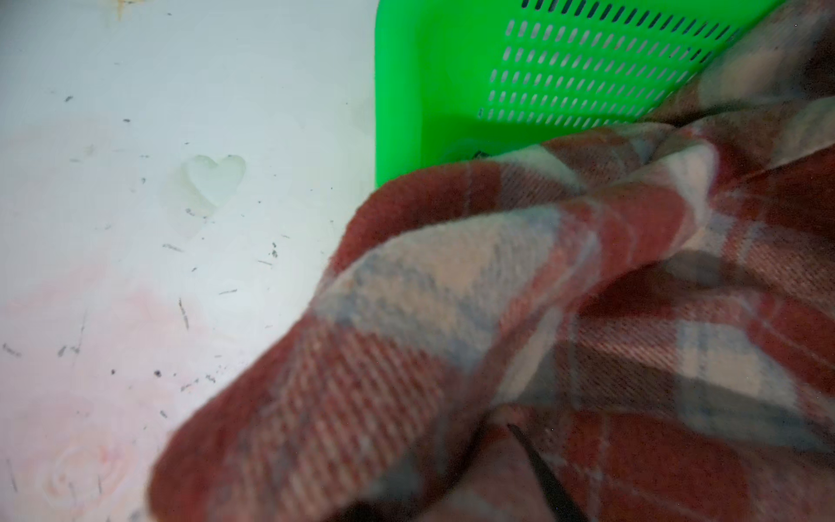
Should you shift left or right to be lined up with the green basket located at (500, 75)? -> Right, judging by the image.
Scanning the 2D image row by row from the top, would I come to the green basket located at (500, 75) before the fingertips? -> Yes.
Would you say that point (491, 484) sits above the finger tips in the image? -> No.
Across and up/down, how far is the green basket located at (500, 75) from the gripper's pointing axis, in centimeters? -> You'd move 4.7 centimeters right and 10.5 centimeters up.
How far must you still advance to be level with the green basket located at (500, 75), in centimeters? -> 13.8 centimeters in the pointing direction.
